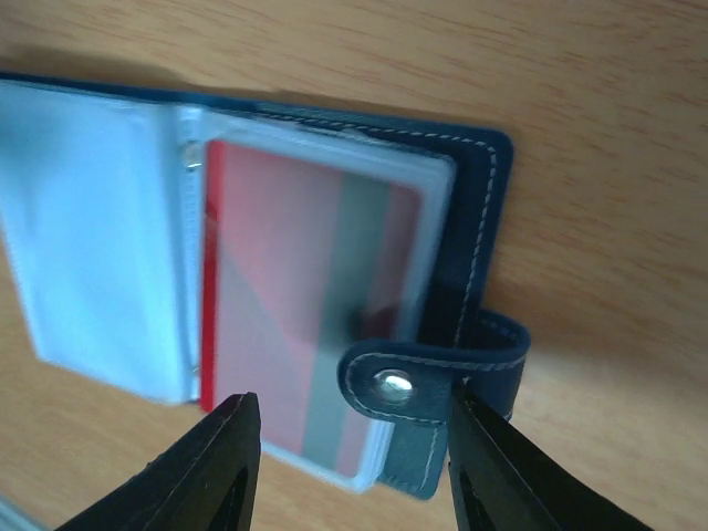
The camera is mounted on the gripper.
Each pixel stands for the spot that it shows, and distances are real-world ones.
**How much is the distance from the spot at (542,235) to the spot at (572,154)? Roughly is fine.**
roughly 2 centimeters

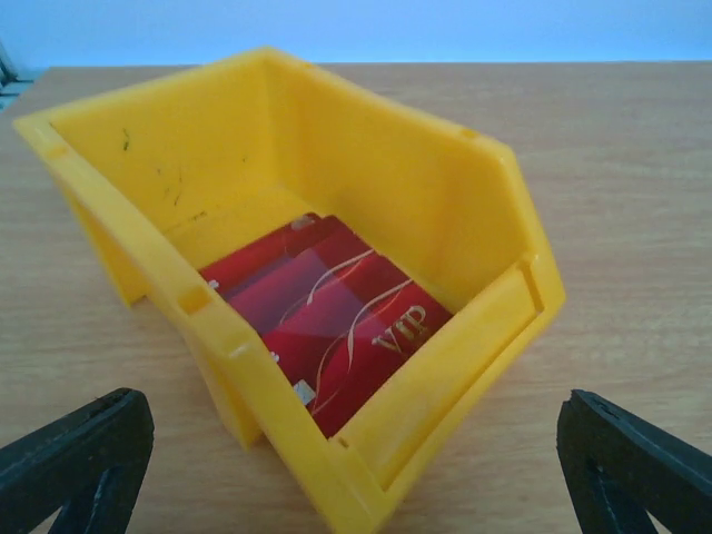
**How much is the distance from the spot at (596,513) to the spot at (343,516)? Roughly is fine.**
roughly 6 centimeters

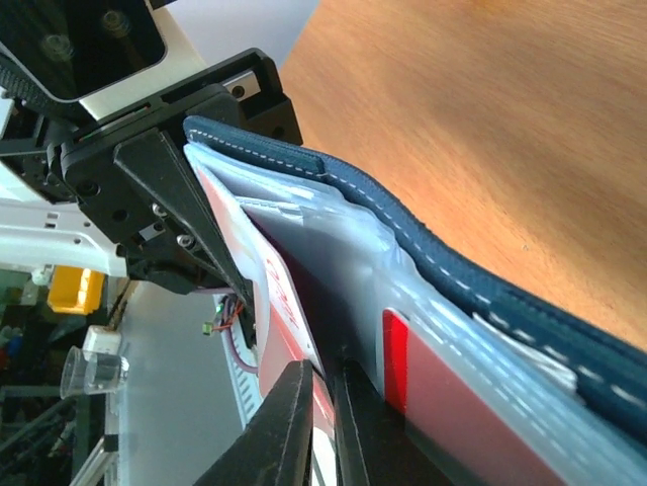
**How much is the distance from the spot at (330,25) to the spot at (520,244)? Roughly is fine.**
roughly 39 centimeters

